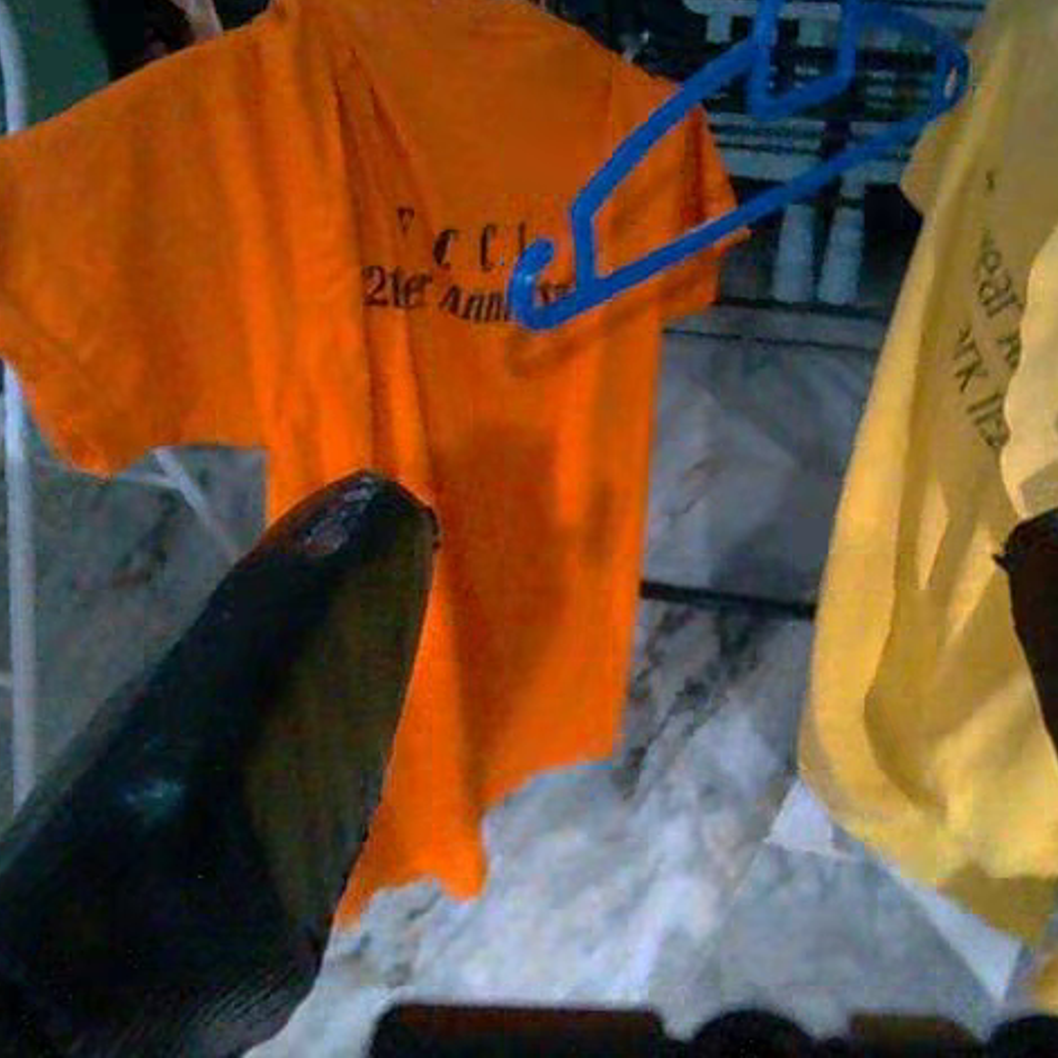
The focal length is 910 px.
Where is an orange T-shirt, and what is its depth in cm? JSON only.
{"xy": [381, 431], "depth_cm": 46.1}
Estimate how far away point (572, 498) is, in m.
0.61
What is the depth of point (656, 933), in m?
0.83
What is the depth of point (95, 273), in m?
0.37
